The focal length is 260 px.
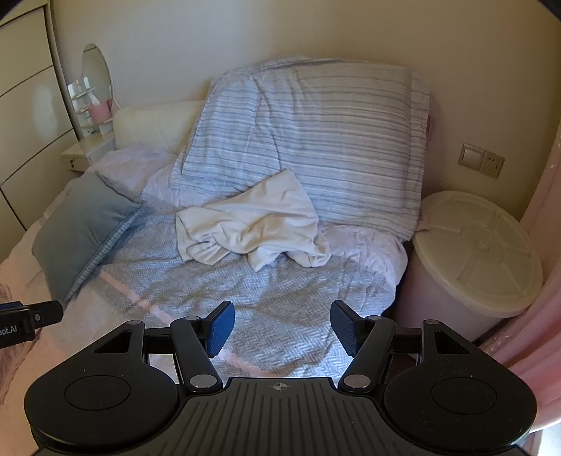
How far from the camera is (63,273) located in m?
0.591

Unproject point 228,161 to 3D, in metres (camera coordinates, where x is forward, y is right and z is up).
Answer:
(0.736, -0.130, 0.243)

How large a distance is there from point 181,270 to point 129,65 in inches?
49.86

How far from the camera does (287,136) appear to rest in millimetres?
683

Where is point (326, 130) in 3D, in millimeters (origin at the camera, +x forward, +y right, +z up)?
(639, 144, 303)

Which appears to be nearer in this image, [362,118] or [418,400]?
[418,400]

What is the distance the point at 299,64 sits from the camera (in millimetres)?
686

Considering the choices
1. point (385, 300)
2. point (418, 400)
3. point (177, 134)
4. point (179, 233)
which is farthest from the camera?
point (177, 134)

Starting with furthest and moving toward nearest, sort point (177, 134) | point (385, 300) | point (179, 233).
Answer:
point (177, 134) > point (179, 233) > point (385, 300)

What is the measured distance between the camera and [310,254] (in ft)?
1.929

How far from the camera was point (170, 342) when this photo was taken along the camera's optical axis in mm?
85

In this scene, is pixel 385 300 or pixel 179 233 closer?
pixel 385 300

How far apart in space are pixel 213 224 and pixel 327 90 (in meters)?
0.488

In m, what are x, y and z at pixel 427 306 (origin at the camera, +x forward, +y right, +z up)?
(0.624, 0.433, -0.172)

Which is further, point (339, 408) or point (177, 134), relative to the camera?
point (177, 134)

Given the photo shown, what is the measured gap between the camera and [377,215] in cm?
65.1

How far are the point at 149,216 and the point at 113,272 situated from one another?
0.210m

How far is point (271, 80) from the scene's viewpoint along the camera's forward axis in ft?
2.341

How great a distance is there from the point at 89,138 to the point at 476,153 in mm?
2246

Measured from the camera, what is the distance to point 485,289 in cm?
50.5

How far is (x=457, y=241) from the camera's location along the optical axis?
0.620m

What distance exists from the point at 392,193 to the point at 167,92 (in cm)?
113.7
